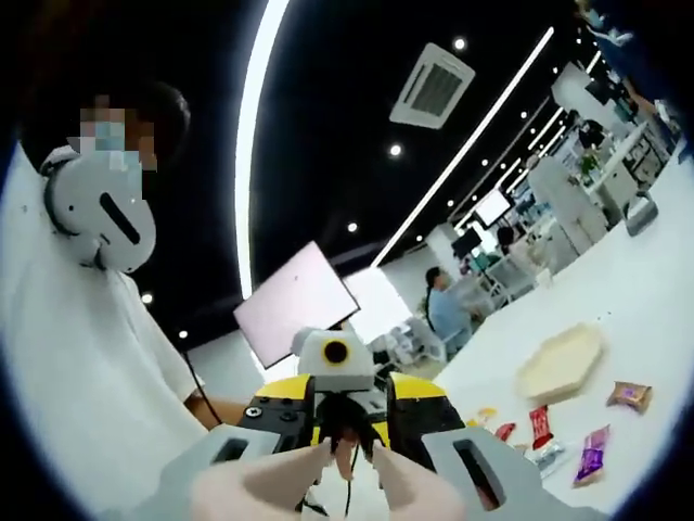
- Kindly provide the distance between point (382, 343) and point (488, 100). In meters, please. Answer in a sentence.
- They're about 4.01m apart.
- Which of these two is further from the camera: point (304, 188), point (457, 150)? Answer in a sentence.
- Point (457, 150) sits farther back.
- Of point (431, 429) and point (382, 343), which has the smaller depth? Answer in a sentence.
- Point (431, 429) is the nearer one.
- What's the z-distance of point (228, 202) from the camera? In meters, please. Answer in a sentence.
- I'd estimate 2.25m.
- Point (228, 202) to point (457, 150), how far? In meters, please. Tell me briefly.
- About 3.56m apart.
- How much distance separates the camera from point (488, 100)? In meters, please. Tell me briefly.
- About 2.36m.
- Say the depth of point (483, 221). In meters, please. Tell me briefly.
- Around 2.63m.
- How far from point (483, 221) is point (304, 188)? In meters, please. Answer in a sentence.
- It comes to 2.34m.
